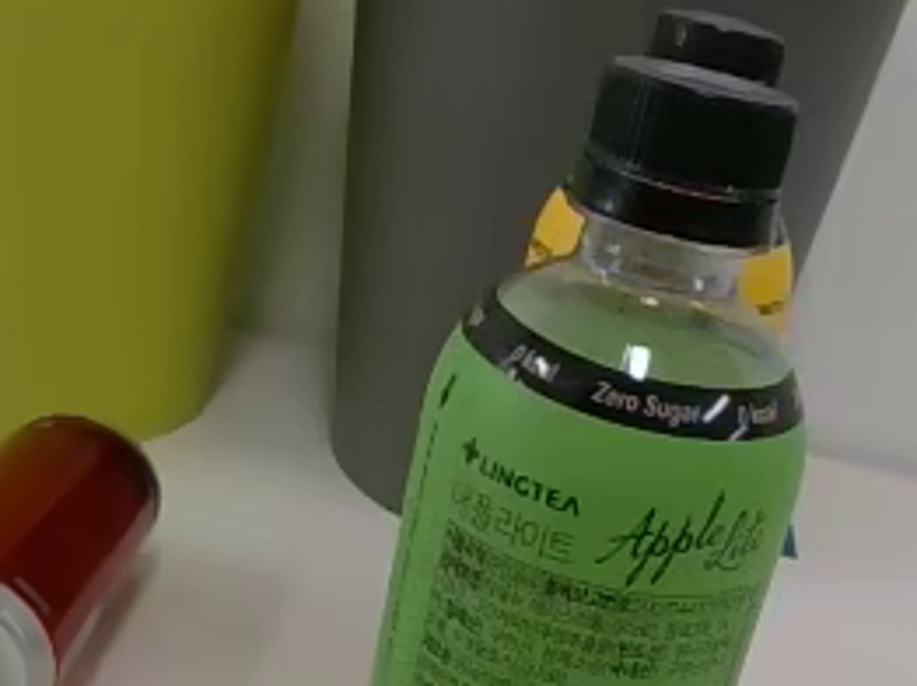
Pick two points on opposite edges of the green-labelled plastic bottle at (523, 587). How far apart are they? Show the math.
Real size ≈ 6.0 cm
Endpoints: (392, 558), (751, 638)
Apparent size = √((751 - 392)² + (638 - 558)²) = 368 px
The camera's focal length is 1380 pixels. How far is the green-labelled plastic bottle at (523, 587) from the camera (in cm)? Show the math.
Distance = focal length · real size / apparent size = 1380 · 6.0 / 368 = 22.5 cm
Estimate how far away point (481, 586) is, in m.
0.21
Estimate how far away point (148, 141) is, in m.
0.46
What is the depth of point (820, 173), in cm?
47.5
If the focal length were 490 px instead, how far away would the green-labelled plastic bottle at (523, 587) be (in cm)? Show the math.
Distance = focal length · real size / apparent size = 490 · 6.0 / 368 = 8.0 cm
